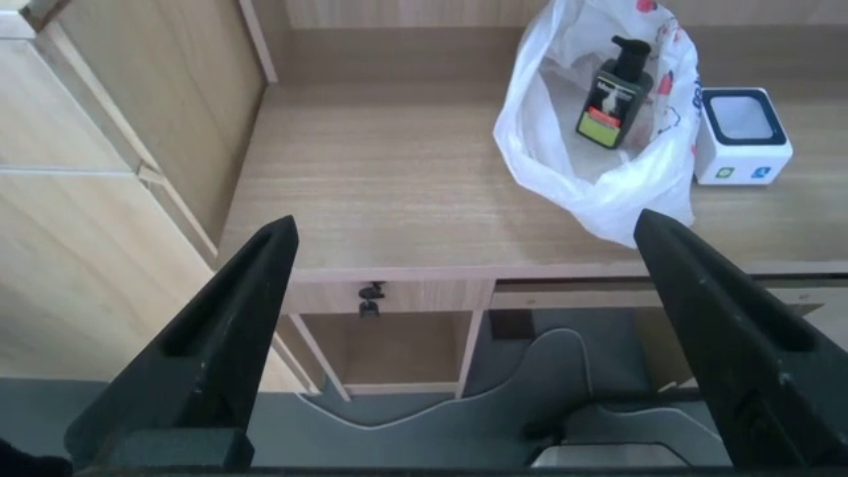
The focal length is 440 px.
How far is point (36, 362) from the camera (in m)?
1.004
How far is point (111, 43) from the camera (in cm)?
35.9
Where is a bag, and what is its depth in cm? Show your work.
Position in the image: (602, 183)
Edges: (499, 114), (698, 127)
Size in pixels = sqrt((698 - 499)^2 + (127 - 114)^2) = 199 px
Actual size ≈ 21.4 cm
Distance = focal length * actual size / size in pixels = 440 * 21.4 / 199 = 47.3 cm
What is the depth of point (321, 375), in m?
1.076
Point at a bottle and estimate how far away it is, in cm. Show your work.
Position in the image: (623, 85)
Edges: (596, 143), (641, 41)
Size in pixels = sqrt((641 - 596)^2 + (143 - 41)^2) = 111 px
Actual size ≈ 13.3 cm
Distance = focal length * actual size / size in pixels = 440 * 13.3 / 111 = 52.7 cm
